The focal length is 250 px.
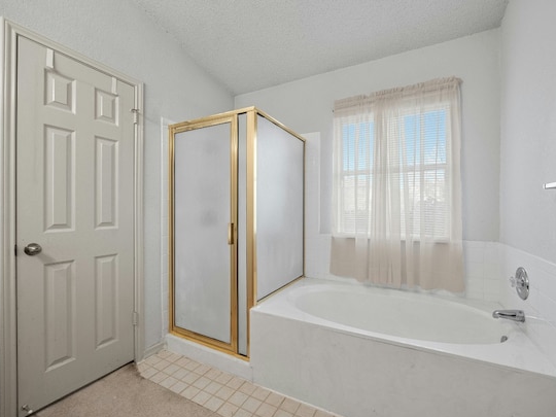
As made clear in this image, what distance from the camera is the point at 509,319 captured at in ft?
4.39

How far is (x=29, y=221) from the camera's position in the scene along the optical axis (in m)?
1.36

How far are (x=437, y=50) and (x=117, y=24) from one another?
2355 millimetres

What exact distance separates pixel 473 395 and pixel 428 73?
2.11 metres

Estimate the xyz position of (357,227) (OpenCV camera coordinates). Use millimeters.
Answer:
(683, 160, 2073)

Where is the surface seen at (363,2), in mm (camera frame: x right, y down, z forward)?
(564, -1343, 1609)

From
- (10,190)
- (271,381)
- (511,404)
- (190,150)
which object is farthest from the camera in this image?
(190,150)

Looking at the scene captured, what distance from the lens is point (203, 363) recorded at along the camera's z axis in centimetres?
180

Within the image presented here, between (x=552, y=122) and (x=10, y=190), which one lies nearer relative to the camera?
(x=552, y=122)

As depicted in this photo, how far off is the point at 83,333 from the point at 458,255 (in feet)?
8.48

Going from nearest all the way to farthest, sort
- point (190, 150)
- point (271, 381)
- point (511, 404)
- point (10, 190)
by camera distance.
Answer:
1. point (511, 404)
2. point (10, 190)
3. point (271, 381)
4. point (190, 150)

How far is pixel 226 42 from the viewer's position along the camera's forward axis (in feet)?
6.80

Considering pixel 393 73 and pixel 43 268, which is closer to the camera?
pixel 43 268

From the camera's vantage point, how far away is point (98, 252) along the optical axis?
5.37ft

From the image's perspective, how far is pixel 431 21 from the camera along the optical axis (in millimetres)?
1701

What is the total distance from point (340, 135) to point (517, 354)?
1791 millimetres

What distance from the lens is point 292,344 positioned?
1.47m

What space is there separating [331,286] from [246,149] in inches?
52.1

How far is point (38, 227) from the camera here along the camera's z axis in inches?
54.8

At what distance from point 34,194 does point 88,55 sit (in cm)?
92

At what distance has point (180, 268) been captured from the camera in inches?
78.6

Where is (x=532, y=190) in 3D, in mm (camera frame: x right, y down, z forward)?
(1300, -88, 1215)

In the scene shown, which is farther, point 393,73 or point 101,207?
point 393,73
